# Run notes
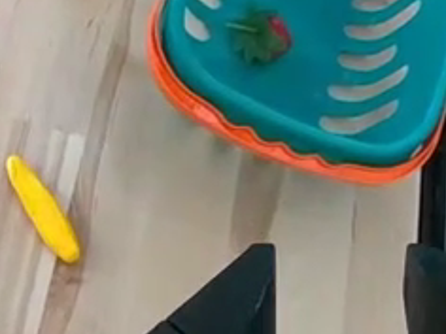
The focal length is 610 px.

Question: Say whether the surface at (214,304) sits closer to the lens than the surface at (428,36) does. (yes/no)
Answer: yes

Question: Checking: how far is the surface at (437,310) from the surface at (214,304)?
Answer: approximately 1.3in

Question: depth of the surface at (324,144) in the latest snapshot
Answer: approximately 12.3in

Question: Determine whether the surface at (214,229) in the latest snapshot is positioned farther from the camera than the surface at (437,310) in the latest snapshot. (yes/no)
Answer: yes

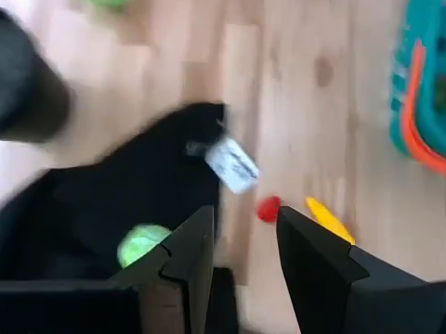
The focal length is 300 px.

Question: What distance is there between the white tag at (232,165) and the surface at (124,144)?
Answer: approximately 4.5in

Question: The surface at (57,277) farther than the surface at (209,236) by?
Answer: approximately 7.4in

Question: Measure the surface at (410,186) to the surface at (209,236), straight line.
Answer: approximately 11.0in

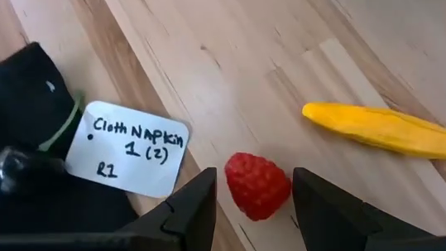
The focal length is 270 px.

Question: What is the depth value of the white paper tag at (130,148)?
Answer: approximately 4.8in

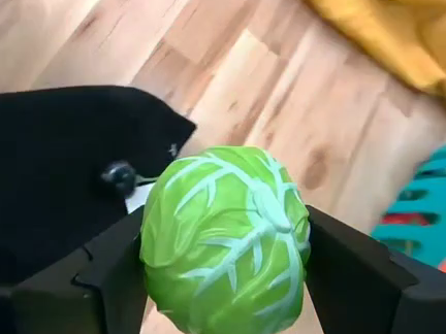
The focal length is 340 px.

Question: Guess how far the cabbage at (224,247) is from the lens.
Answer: approximately 2.8in

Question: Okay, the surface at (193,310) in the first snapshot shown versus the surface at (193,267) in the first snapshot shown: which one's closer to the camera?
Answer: the surface at (193,310) in the first snapshot shown

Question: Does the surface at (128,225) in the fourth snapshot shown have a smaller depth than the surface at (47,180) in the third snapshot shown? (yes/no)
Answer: yes

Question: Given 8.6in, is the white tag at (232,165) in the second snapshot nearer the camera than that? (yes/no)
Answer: no

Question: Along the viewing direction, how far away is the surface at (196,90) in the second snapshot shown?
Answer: approximately 13.0in

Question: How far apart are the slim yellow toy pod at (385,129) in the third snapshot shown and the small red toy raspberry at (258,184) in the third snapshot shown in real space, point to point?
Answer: approximately 2.2in

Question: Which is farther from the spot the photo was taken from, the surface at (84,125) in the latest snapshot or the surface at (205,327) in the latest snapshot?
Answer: the surface at (84,125) in the latest snapshot

